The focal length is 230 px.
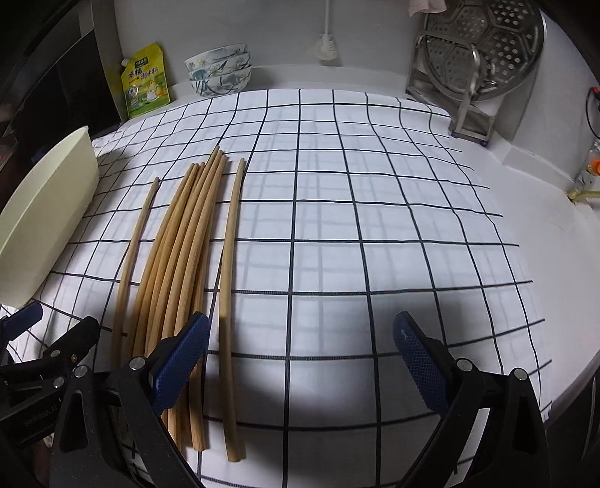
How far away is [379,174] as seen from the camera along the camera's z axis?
0.20 metres

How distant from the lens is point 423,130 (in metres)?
0.26

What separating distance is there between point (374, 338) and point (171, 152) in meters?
0.29

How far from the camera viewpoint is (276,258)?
5.92 inches

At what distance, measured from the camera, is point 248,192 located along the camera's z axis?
7.35 inches

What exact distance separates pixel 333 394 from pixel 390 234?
4.50 inches

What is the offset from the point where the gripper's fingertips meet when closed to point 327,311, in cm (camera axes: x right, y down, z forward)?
(1.4, -0.4, 0.1)

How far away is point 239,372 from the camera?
0.362 feet

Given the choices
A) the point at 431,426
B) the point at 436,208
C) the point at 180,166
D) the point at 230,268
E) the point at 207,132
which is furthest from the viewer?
the point at 207,132

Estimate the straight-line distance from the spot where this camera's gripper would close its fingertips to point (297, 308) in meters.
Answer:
0.008

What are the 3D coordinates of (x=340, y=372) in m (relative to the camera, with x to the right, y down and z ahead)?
(0.021, 0.062, 0.110)

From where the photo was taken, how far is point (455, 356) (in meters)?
0.11

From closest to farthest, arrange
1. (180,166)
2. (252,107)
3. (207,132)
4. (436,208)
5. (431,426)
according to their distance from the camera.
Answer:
(431,426) < (436,208) < (180,166) < (207,132) < (252,107)

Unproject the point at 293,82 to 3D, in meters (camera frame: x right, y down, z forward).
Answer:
(-0.017, -0.370, 0.389)

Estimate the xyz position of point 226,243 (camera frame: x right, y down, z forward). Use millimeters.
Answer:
(-51, -8, 153)

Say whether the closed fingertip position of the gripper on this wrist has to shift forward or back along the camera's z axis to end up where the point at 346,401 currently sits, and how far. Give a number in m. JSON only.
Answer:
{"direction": "back", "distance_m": 0.029}

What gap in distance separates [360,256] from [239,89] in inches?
14.75

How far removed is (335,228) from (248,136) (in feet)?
0.56

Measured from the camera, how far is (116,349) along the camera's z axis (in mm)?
108

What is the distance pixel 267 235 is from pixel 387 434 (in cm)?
14.7

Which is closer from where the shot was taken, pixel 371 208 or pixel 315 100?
pixel 371 208

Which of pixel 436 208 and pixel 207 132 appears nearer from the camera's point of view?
pixel 436 208

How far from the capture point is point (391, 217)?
0.17 metres

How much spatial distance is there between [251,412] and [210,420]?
2.4 cm

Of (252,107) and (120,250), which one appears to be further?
(252,107)

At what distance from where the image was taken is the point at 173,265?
140 mm

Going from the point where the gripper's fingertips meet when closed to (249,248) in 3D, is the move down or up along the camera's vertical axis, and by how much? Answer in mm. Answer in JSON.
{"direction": "up", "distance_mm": 42}
